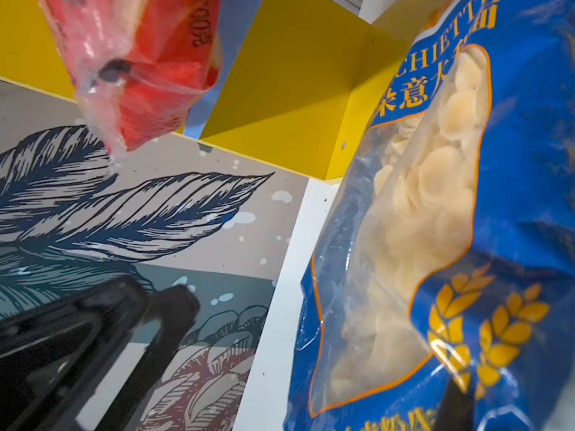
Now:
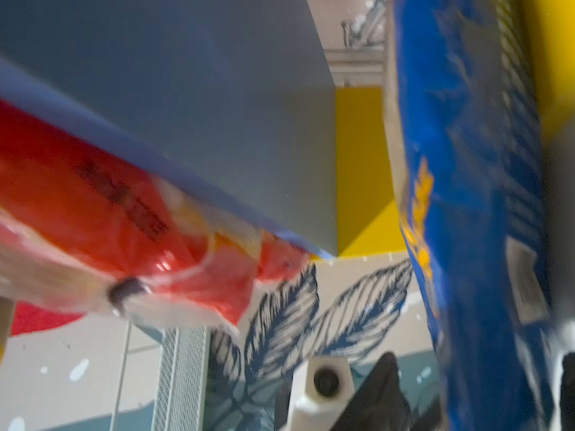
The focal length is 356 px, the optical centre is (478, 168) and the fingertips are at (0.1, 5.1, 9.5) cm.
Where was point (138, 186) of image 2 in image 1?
out of view
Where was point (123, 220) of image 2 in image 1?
[188, 15]
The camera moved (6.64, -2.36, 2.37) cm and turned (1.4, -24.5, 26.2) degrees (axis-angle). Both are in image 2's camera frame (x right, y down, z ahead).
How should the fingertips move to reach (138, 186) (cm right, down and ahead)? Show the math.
Same point in image 1: out of view, so can't triangulate
Estimated depth ≈ 11.4 cm
Right of the camera = (x − centre x) × depth ÷ focal length = (138 − 478) × 11.4 ÷ 356 = -10.9 cm
Down from the camera = (y − centre y) × depth ÷ focal length = (186 − 168) × 11.4 ÷ 356 = 0.6 cm
From the fingertips = (right, down, depth) − fingertips = (-10.9, 0.6, 11.4) − (0.1, 5.1, 9.5) = (-11.0, -4.5, 1.9) cm
Between the fingers? no
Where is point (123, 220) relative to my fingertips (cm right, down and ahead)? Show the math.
Same point in image 1: (188, 15)
Lens distortion: small
Corrected for the turn = (188, 15) rotated by (-1.4, 24.5, -26.2) degrees = (357, 139)
Disparity in x = 357 − 123 = 234 px
Pixels from centre = 357 − 478 = -121 px
Depth = (focal length × move right − pixels from centre × move ahead) ÷ disparity = (356 × 6.64 − (-121) × 2.37) ÷ 234 = (2363.84 − (-286.77)) ÷ 234 = 2650.61 ÷ 234 = 11.3 cm
Right of the camera = (x − centre x) × depth ÷ focal length = (123 − 478) × 11.3 ÷ 356 = -11.3 cm
Down from the camera = (y − centre y) × depth ÷ focal length = (220 − 168) × 11.3 ÷ 356 = 1.7 cm
From the fingertips = (right, down, depth) − fingertips = (-11.3, 1.7, 11.3) − (0.1, 5.1, 9.5) = (-11.4, -3.4, 1.8) cm
Between the fingers? no
